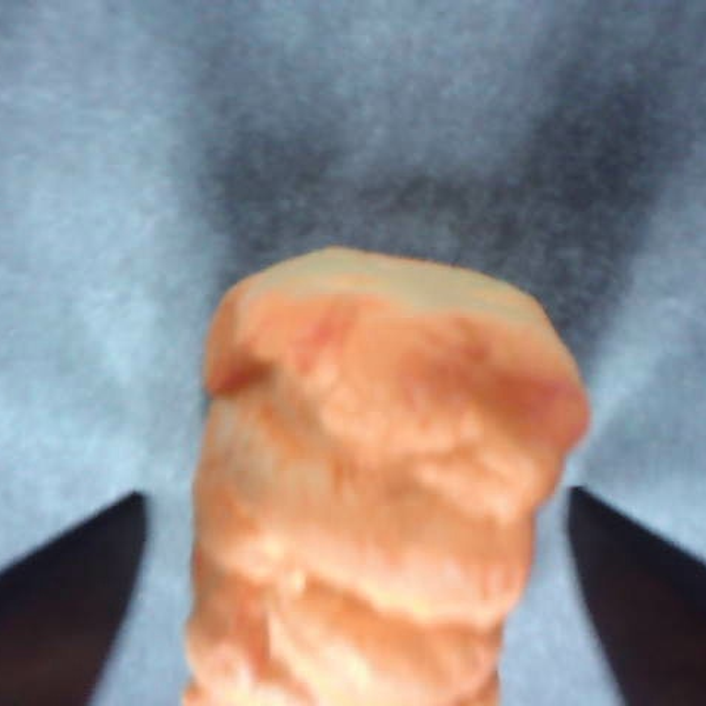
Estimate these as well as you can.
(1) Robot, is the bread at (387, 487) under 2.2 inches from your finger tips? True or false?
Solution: True.
